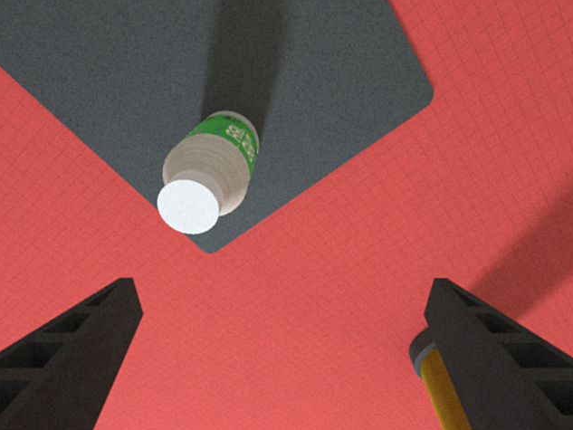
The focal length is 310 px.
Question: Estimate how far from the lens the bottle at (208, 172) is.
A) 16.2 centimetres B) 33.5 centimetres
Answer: A)

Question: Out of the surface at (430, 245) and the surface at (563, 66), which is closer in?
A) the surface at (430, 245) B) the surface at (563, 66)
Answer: B)

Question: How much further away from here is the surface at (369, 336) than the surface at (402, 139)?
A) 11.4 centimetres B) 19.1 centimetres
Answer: A)

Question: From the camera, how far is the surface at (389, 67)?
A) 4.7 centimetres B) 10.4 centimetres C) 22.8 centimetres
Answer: C)

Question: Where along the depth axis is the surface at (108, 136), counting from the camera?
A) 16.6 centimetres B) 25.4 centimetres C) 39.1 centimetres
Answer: B)

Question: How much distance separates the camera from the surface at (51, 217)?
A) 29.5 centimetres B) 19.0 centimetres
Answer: A)

